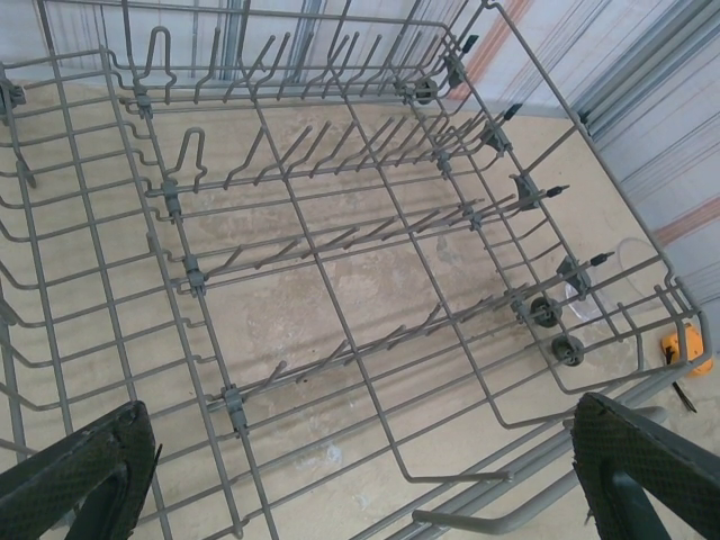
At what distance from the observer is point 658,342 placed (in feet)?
1.863

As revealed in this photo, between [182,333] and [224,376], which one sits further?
[224,376]

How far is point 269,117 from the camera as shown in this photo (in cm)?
50.4

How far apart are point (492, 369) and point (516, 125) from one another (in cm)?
41.0

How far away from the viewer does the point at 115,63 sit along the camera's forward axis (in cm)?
43.0

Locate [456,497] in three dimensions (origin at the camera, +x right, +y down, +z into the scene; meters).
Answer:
(0.057, 0.130, 0.246)

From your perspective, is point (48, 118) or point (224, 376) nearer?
point (224, 376)

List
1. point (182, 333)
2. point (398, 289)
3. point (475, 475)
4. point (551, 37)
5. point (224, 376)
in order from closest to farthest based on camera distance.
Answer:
point (475, 475) < point (182, 333) < point (224, 376) < point (398, 289) < point (551, 37)

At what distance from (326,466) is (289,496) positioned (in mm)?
42

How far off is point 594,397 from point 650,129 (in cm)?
80.9

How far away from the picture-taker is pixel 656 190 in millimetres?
719

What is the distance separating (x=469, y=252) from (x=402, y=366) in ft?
0.587

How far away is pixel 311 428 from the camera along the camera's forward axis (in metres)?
0.368

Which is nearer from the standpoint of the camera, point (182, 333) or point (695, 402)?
point (182, 333)

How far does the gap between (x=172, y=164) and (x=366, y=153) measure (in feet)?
0.733

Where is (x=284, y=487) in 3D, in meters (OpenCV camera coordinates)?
(-0.056, 0.172, 0.341)

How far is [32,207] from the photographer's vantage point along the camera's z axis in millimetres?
364

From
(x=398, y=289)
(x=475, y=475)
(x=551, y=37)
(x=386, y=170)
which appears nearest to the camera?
(x=475, y=475)

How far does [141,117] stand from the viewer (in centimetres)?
40.7

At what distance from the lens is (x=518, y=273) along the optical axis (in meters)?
0.533

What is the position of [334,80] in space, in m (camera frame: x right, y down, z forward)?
(-0.025, -0.225, 0.527)

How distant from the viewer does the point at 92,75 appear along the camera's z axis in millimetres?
398

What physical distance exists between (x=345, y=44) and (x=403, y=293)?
1.012ft
